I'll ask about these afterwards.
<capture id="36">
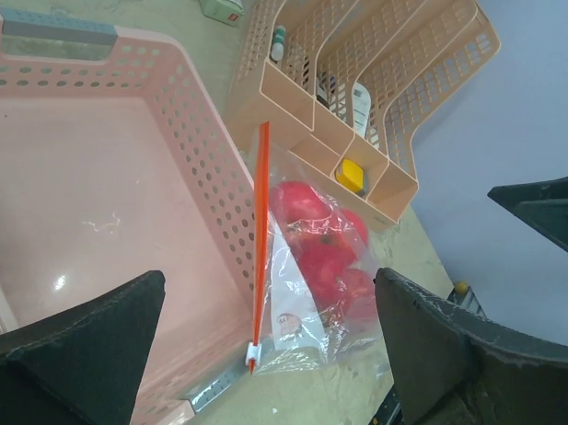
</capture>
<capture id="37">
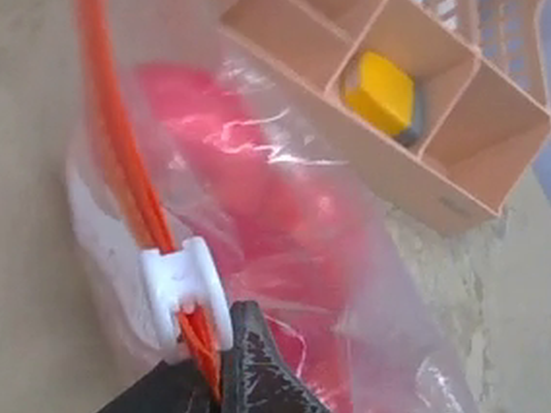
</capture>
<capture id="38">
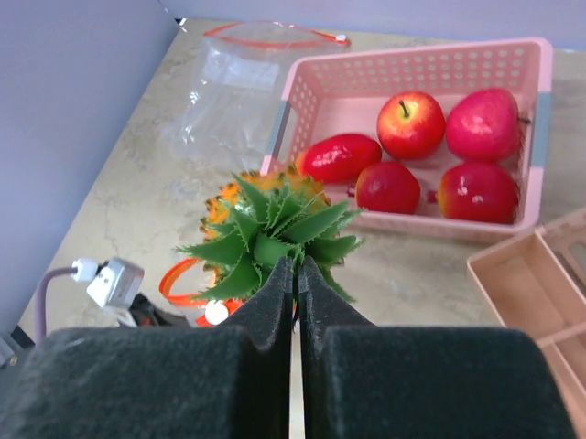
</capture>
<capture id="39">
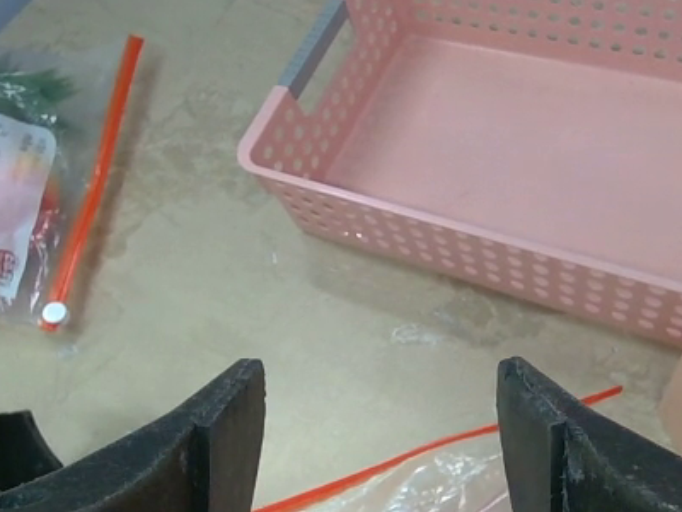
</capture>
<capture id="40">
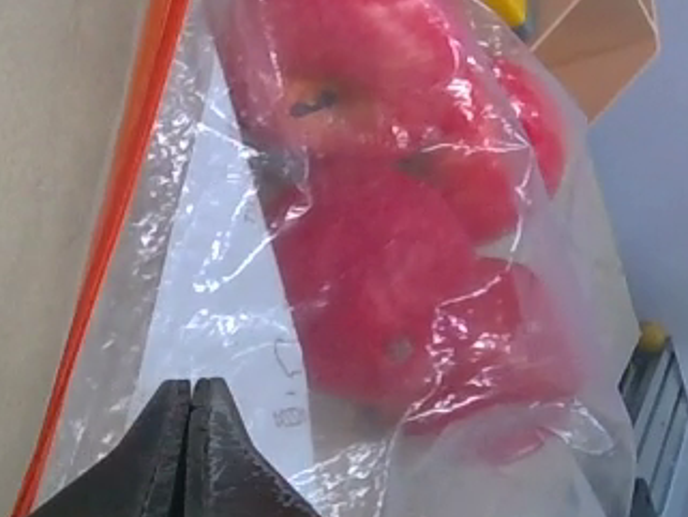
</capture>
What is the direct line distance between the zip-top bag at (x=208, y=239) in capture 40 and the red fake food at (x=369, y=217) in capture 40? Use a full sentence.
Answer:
The actual distance between the zip-top bag at (x=208, y=239) in capture 40 and the red fake food at (x=369, y=217) in capture 40 is close to 2.2 in.
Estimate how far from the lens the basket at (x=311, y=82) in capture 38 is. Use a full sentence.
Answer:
Relative to the camera, the basket at (x=311, y=82) in capture 38 sits at a depth of 19.7 in.
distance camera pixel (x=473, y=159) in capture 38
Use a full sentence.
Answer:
Judging by eye, pixel (x=473, y=159) in capture 38 is 15.1 in from the camera.
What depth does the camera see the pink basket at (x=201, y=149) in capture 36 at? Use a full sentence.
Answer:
Relative to the camera, the pink basket at (x=201, y=149) in capture 36 sits at a depth of 14.2 in.
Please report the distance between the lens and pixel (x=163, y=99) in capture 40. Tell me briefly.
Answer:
Pixel (x=163, y=99) in capture 40 sits 7.5 in from the camera.
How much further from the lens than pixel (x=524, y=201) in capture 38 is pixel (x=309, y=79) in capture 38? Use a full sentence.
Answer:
The depth of pixel (x=309, y=79) in capture 38 minus the depth of pixel (x=524, y=201) in capture 38 comes out to 6.6 in.
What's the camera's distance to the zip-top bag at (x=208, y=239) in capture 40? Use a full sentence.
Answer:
The zip-top bag at (x=208, y=239) in capture 40 sits 7.8 in from the camera.
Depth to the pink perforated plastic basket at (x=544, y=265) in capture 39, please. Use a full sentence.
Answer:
The estimated depth of the pink perforated plastic basket at (x=544, y=265) in capture 39 from the camera is 13.6 in.
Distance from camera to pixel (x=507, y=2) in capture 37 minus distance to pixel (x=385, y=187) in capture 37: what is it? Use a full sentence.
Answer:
Along the optical axis, pixel (x=507, y=2) in capture 37 is offset behind pixel (x=385, y=187) in capture 37 by 3.9 in.
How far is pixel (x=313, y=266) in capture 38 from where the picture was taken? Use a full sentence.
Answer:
Measured from the camera, pixel (x=313, y=266) in capture 38 is 5.1 in away.
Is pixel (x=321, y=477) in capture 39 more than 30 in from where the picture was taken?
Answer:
No
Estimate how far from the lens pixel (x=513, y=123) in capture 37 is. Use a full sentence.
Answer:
From the lens, pixel (x=513, y=123) in capture 37 is about 20.3 in away.
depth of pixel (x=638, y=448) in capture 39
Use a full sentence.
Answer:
Pixel (x=638, y=448) in capture 39 appears at a camera distance of 3.5 in.
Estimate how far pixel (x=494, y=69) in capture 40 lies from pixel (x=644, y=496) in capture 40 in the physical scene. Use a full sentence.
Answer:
In the real scene, pixel (x=644, y=496) in capture 40 and pixel (x=494, y=69) in capture 40 are separated by 15.9 in, point to point.
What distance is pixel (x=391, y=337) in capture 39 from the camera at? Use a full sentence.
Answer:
The z-distance from the camera to pixel (x=391, y=337) in capture 39 is 16.5 in.
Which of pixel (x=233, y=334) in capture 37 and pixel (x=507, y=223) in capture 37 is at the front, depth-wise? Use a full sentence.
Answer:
When pixel (x=233, y=334) in capture 37 and pixel (x=507, y=223) in capture 37 are compared by distance to the camera, the closer is pixel (x=233, y=334) in capture 37.
